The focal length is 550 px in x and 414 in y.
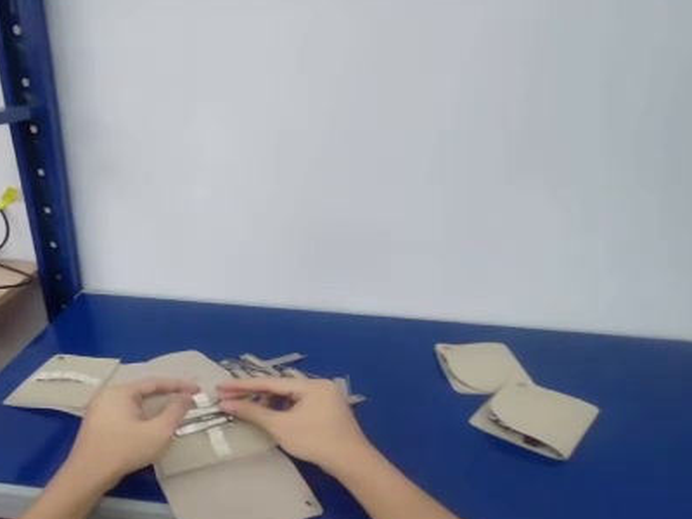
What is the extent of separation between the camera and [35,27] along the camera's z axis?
527 millimetres

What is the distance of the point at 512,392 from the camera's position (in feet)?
1.791

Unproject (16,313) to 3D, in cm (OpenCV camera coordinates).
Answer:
(-47.2, 10.0, 70.6)

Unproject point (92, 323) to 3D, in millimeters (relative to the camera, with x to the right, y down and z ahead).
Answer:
(-353, 118, 711)

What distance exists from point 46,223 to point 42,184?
0.200 feet

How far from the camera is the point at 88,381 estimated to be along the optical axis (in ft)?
1.519

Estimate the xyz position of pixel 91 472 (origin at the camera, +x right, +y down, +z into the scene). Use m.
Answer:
(-0.164, 0.188, 0.316)

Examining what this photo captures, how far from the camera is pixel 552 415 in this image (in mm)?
520

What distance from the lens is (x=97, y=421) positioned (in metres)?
0.349

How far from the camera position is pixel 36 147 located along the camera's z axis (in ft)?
1.893

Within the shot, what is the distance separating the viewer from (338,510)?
0.366m

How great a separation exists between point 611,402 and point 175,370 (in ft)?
1.609

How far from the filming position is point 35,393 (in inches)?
17.07

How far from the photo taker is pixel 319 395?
1.372 ft
